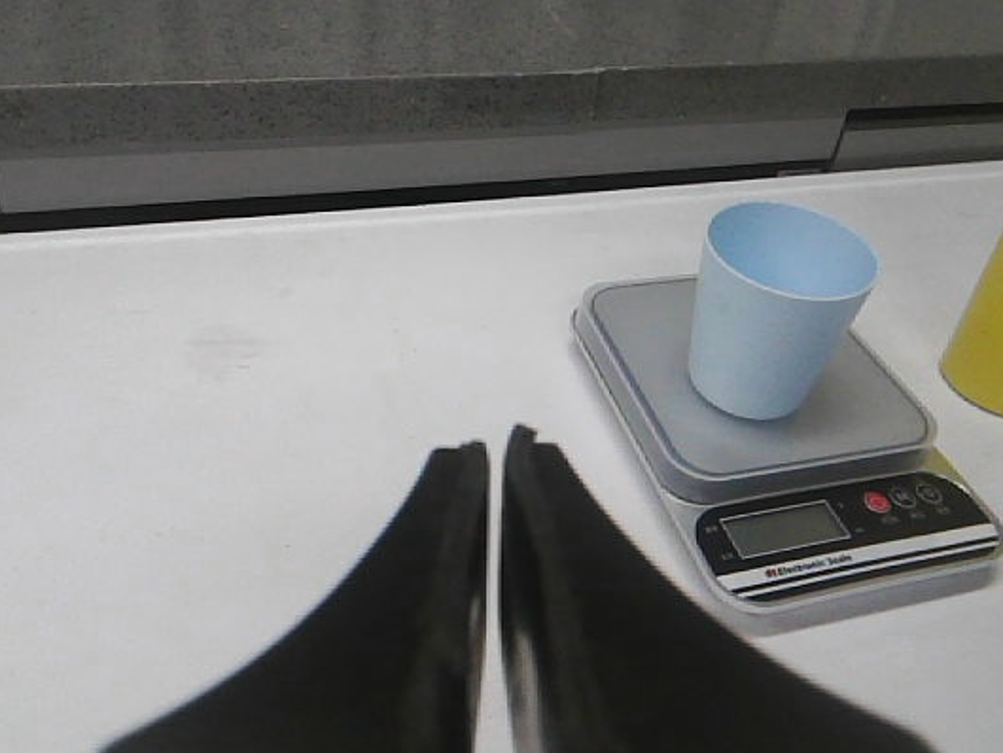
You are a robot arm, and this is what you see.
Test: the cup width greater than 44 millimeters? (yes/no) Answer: Yes.
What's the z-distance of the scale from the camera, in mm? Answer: 424 millimeters.
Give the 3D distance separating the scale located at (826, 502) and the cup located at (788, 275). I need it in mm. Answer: 107 millimeters.
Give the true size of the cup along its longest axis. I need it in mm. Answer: 103 millimeters.
